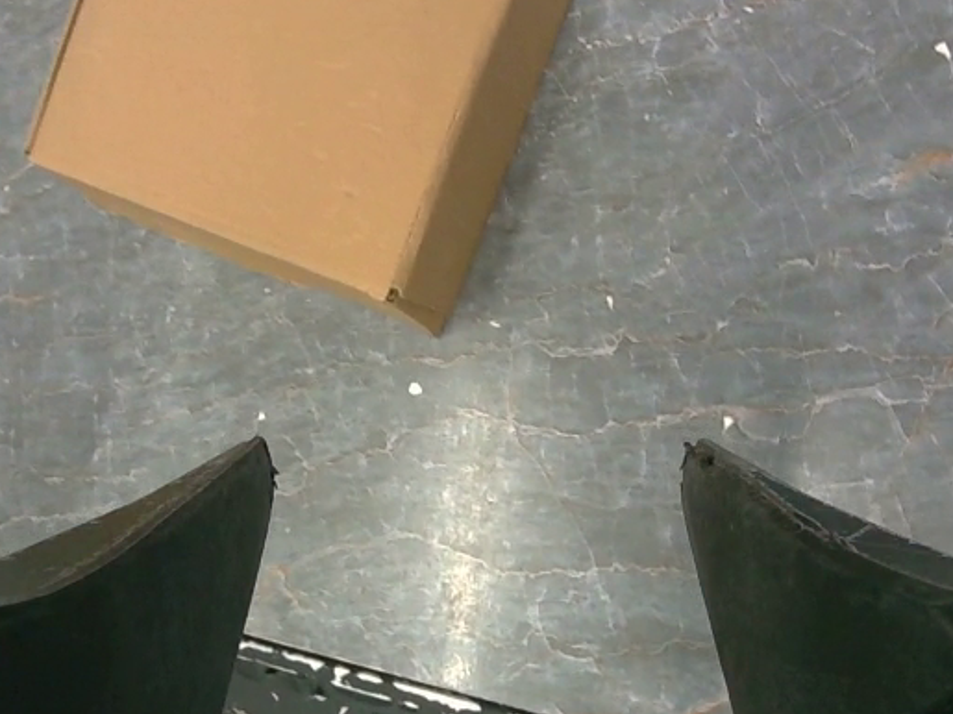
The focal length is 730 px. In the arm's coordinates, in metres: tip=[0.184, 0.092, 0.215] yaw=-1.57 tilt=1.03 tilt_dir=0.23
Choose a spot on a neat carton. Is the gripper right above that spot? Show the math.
Neat carton: at (300, 102)
Spot straight below the gripper: (630, 454)
Gap right in the image ≈ -0.143 m
Gap up in the image ≈ 0.169 m
Image right, in the arm's axes = (cos(yaw), sin(yaw)) = (cos(-1.57), sin(-1.57)) = (0.001, -1.000)
Image up, in the arm's axes = (-sin(yaw), cos(yaw)) = (1.000, 0.001)
Move = gap right × image right + gap up × image up = -0.143 × (0.001, -1.000) + 0.169 × (1.000, 0.001) = (0.169, 0.143) m
Target = tip + move = (0.184, 0.092) + (0.169, 0.143) = (0.353, 0.235) m
Length of the move = √(0.169² + 0.143²) = 0.221 m
Lined up (within 0.02 m)? 0.221 ≥ 0.02, so no
